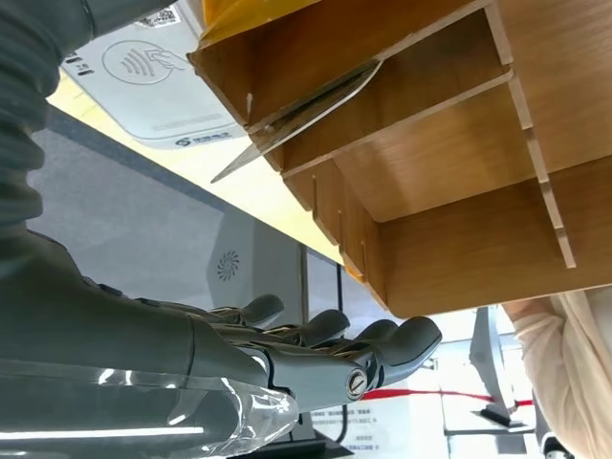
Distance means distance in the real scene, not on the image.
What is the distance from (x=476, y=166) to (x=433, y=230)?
0.146 feet

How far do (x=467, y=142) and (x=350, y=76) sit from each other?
0.095m

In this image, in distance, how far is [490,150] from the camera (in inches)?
8.57

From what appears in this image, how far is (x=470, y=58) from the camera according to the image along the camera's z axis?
0.490 feet

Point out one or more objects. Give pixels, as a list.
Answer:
- card (298, 120)

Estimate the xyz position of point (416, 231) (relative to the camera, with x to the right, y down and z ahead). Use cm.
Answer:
(6.8, 0.2, 25.3)

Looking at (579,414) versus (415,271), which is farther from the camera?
(579,414)

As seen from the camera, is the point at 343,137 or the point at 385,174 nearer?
the point at 343,137

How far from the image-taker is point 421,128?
0.712 ft

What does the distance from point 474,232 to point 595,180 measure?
0.209 feet

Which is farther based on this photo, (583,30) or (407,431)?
(407,431)

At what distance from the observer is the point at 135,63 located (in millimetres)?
212

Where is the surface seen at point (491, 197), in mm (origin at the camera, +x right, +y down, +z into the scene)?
(107, -18, 233)

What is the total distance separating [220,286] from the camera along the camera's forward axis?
1.257m

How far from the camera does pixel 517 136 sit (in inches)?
8.19

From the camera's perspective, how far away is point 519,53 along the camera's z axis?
7.00 inches

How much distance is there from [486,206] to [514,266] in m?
0.040

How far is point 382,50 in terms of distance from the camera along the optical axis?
0.143 meters
